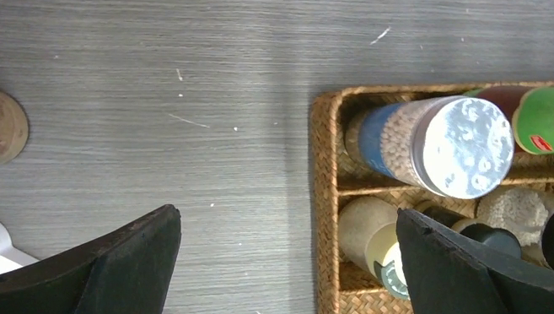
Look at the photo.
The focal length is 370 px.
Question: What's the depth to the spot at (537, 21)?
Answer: 35.2 centimetres

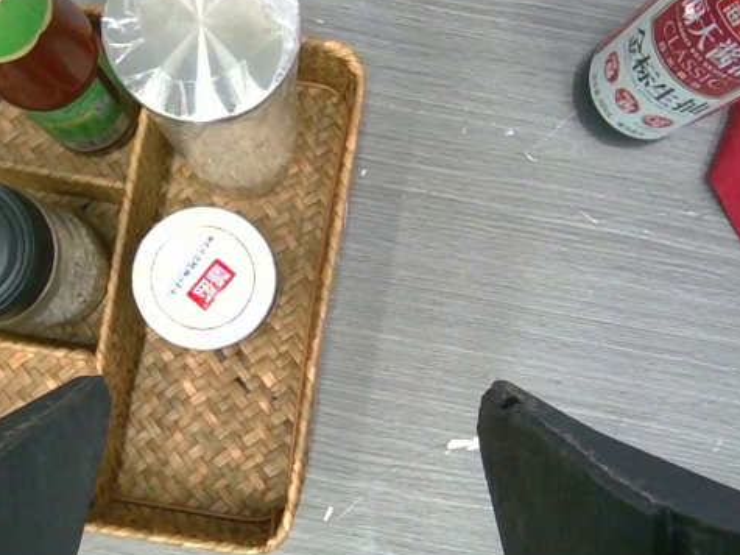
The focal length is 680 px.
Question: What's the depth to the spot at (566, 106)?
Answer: 40.7 centimetres

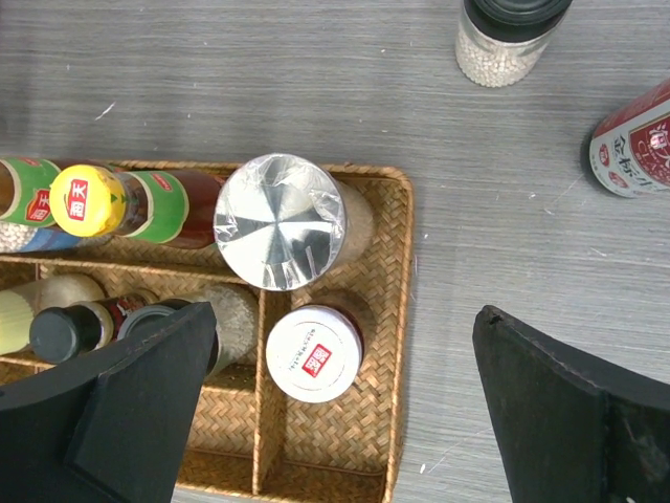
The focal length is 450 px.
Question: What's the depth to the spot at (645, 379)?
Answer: 8.3 centimetres

